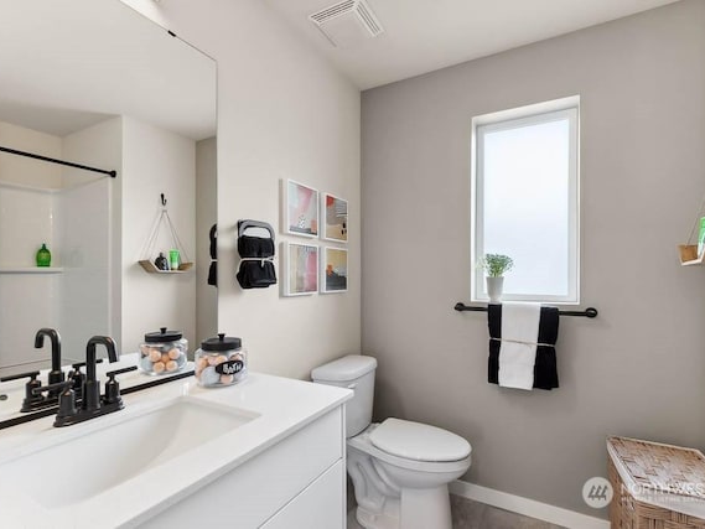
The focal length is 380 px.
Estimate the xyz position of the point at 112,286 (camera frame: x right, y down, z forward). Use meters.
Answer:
(-0.70, 0.07, 1.09)

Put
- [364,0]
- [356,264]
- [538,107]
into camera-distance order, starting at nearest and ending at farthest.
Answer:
1. [364,0]
2. [538,107]
3. [356,264]

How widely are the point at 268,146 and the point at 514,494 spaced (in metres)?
2.10

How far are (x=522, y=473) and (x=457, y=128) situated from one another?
1.85m

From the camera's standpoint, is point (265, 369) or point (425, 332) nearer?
point (265, 369)

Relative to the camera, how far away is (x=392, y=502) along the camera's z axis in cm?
183

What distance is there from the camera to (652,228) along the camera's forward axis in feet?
5.75

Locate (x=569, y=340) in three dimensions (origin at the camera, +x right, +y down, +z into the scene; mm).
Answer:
(1048, 366, 1899)

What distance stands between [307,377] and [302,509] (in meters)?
0.94

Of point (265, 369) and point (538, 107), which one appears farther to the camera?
point (538, 107)

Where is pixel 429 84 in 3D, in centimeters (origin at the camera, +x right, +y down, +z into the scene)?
(44, -104, 223)

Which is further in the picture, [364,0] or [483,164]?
[483,164]

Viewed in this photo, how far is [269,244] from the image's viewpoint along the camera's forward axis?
5.02 ft

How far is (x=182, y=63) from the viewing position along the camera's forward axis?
1310 millimetres

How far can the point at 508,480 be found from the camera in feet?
6.58

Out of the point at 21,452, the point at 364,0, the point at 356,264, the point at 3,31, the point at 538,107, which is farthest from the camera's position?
the point at 356,264

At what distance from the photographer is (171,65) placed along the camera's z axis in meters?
1.28

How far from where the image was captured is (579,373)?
1874mm

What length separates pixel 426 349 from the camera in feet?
7.28

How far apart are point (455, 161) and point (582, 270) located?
0.85 m

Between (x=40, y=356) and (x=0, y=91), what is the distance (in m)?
0.66

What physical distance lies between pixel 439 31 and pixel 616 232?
1.26m

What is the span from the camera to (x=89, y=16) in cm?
104
